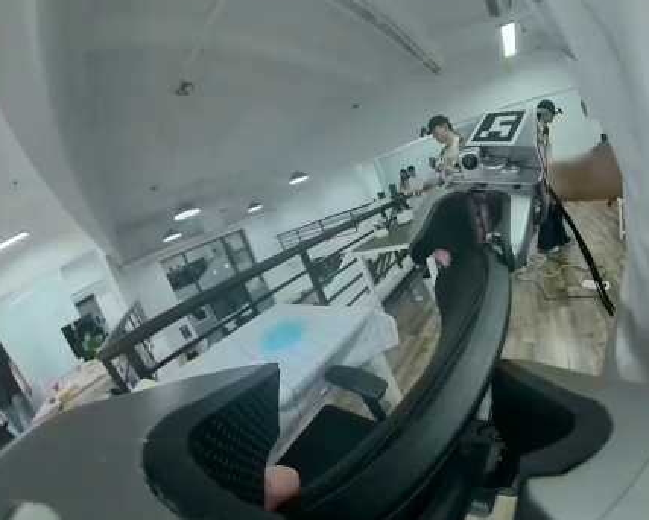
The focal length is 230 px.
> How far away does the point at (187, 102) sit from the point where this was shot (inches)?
roughly 108.2 inches
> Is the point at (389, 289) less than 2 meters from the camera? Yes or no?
no
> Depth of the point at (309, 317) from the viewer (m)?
roughly 1.125 meters
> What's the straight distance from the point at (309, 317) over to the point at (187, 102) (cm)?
roughly 351.9 centimeters
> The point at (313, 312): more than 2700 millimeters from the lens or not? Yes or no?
no
